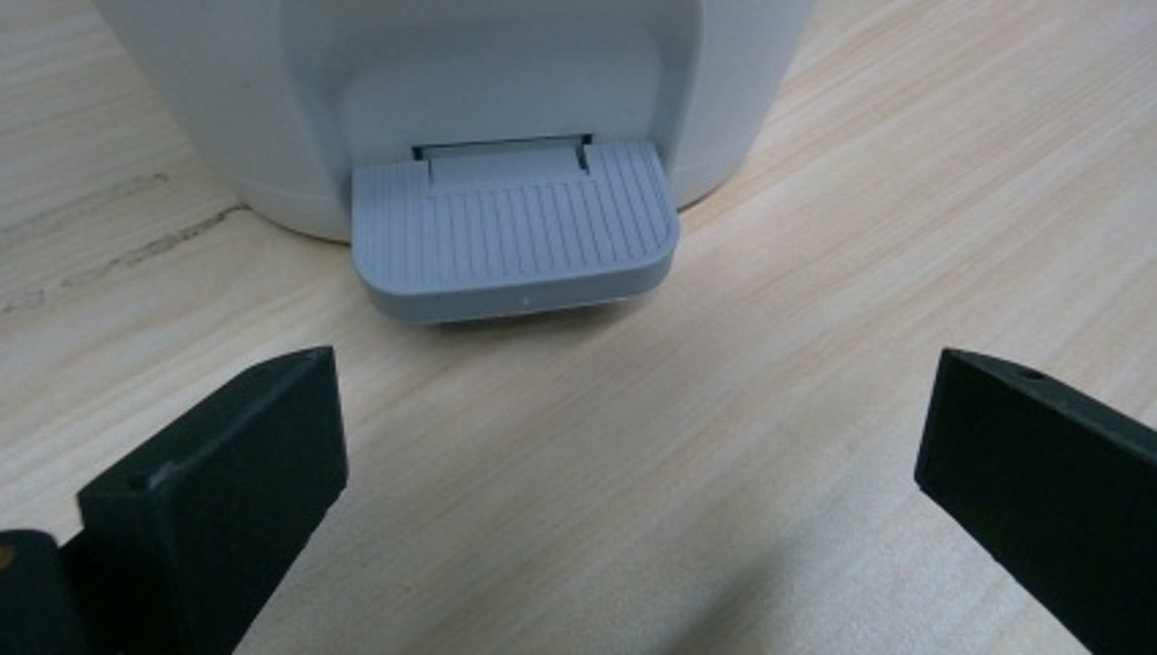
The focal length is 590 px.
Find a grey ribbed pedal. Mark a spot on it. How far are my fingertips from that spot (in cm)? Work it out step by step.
Where the fingertips would meet: pixel (629, 367), depth ≈ 11.4 cm
Grey ribbed pedal: pixel (514, 233), depth ≈ 12.4 cm
Forward = object depth − fingertip depth = 12.4 − 11.4 = 1.0 cm
Right of the fingertips ≈ -2.3 cm
Down from the fingertips ≈ -2.7 cm
Distance = √(forward² + right² + down²) = √(1.0² + (-2.3)² + (-2.7)²) = 3.7 cm
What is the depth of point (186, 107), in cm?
11.9
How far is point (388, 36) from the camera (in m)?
0.107
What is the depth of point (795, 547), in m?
0.123
